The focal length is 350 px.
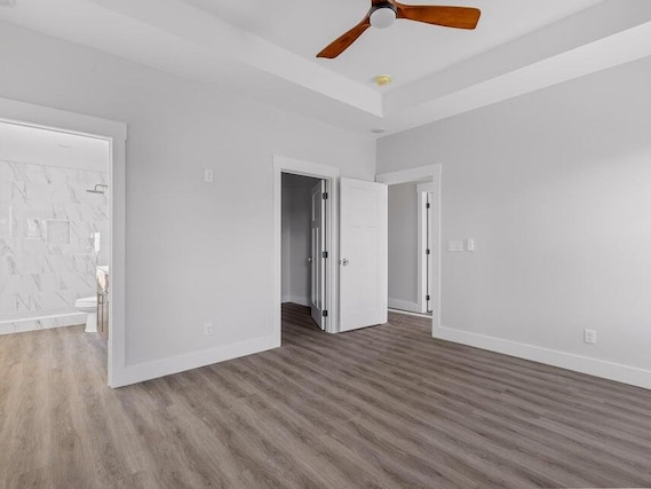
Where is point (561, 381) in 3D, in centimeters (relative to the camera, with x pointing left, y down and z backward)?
(-203, 118, -301)

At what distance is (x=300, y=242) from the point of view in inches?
274

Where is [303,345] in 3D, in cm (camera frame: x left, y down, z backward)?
(25, 117, -409)

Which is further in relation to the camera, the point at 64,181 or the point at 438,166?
the point at 64,181

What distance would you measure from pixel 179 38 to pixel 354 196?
8.81 ft

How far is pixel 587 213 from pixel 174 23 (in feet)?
12.6

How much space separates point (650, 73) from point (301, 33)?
2933mm

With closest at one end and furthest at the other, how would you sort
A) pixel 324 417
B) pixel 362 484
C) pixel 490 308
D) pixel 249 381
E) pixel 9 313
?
pixel 362 484, pixel 324 417, pixel 249 381, pixel 490 308, pixel 9 313

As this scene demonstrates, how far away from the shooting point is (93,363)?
11.5 feet

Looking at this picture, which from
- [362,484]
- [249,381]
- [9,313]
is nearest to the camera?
[362,484]

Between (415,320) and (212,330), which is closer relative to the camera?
(212,330)

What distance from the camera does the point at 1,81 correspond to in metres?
2.44

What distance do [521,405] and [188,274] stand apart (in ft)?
9.73

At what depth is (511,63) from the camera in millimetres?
3129

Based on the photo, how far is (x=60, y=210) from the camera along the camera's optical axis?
5.33 metres

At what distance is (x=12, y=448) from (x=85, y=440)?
0.37 meters

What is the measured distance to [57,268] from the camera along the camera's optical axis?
17.4 ft

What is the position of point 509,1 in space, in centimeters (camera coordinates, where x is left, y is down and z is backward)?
(-137, -180, -261)

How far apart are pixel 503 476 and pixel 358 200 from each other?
138 inches

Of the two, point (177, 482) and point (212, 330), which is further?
point (212, 330)

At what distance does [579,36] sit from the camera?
274cm

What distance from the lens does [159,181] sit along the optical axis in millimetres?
3149

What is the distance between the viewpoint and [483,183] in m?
3.98
